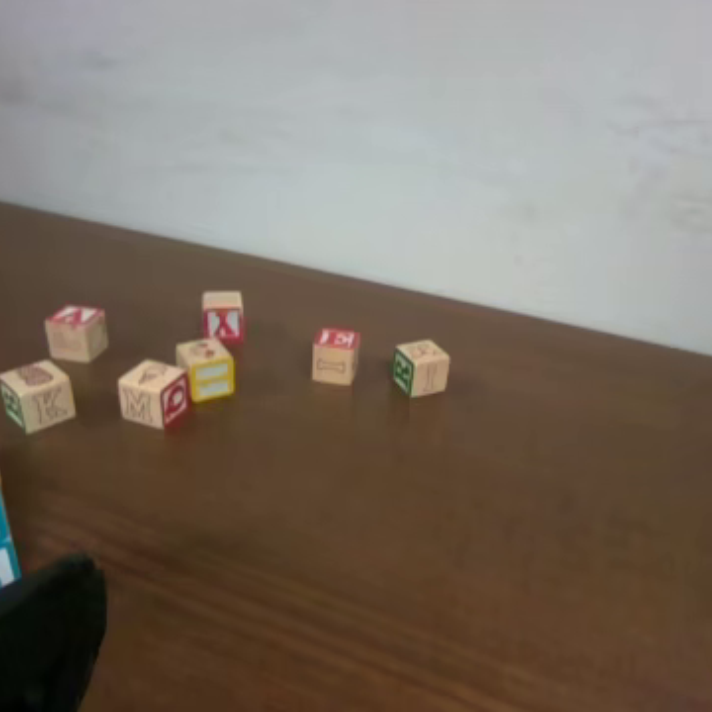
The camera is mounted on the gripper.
width across the pale block @ (36, 394) (cm) = 4
